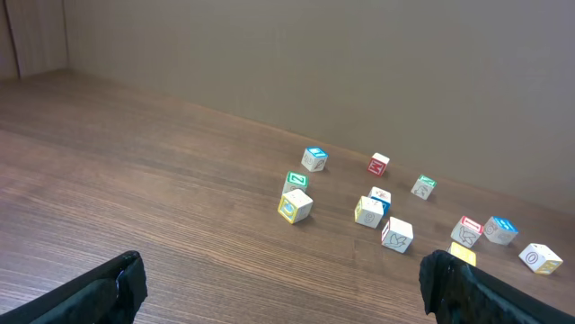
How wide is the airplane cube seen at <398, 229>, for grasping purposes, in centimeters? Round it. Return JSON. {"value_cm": 4}
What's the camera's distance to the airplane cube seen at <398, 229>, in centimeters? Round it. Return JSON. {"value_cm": 37}
